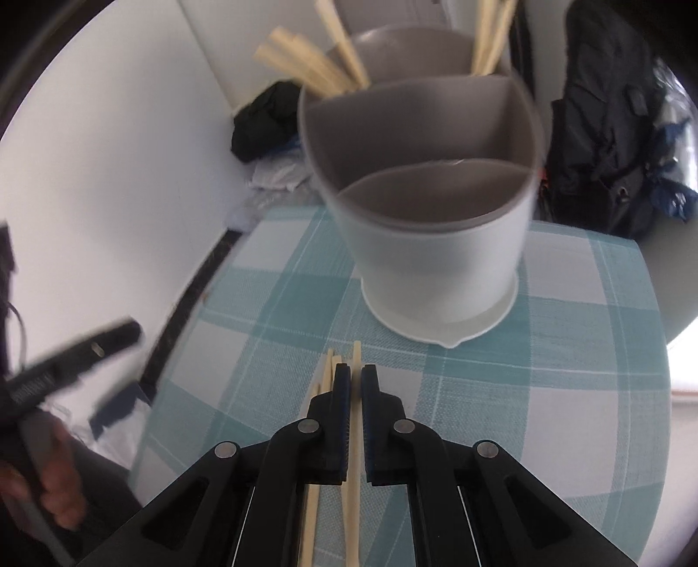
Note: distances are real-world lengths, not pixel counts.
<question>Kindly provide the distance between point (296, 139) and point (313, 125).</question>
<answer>43.6 in.</answer>
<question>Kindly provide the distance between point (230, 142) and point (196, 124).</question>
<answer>7.6 in.</answer>
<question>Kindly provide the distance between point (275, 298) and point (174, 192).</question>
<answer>34.7 in.</answer>
